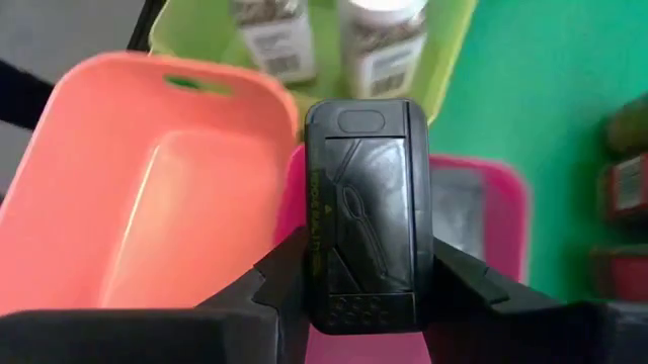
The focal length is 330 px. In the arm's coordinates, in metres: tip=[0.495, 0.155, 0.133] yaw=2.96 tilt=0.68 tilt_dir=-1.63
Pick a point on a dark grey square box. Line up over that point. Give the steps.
Dark grey square box: pixel (367, 202)
Where the gripper would land: (360, 240)
Gap right in the image ≈ 0.002 m
Gap up in the image ≈ 0.004 m
Image right, in the arm's axes = (cos(yaw), sin(yaw)) = (cos(2.96), sin(2.96)) = (-0.984, 0.181)
Image up, in the arm's axes = (-sin(yaw), cos(yaw)) = (-0.181, -0.984)
Move = gap right · image right + gap up · image up = 0.002 · (-0.984, 0.181) + 0.004 · (-0.181, -0.984) = (-0.003, -0.004) m
Goal = tip + move = (0.495, 0.155) + (-0.003, -0.004) = (0.492, 0.151) m
Distance to move = √((-0.003)² + (-0.004)²) = 0.005 m
Lined up already (within 0.02 m)? 0.005 < 0.02, so yes
